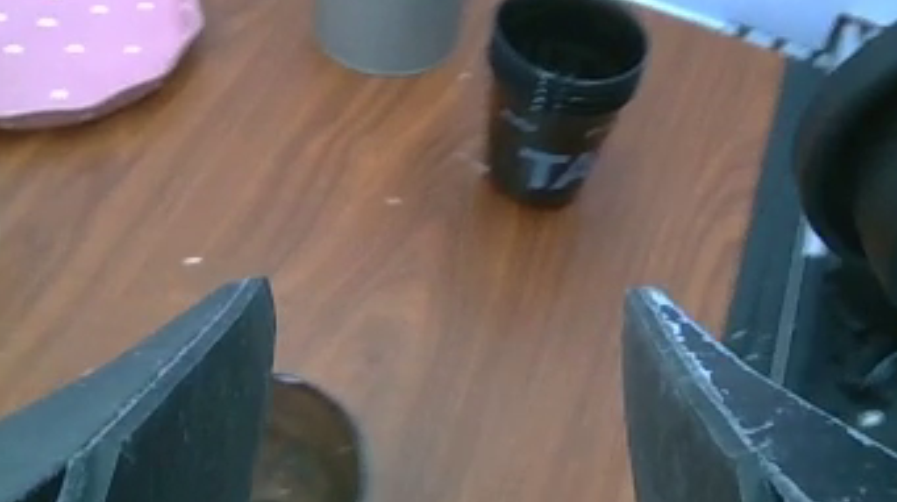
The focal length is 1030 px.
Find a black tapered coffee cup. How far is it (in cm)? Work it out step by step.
Position in the image: (564, 93)
Edge pixels: (492, 83), (621, 109)
Size in pixels = sqrt((621 - 492)**2 + (109 - 83)**2) = 132 px
Real size ~ 7.2 cm
Distance from the camera = focal length * real size / size in pixels = 1030 * 7.2 / 132 = 56.2 cm
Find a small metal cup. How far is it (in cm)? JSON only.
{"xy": [288, 487], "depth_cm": 45.7}
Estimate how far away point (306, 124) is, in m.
0.648
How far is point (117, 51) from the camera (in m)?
0.655
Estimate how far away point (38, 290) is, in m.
0.530
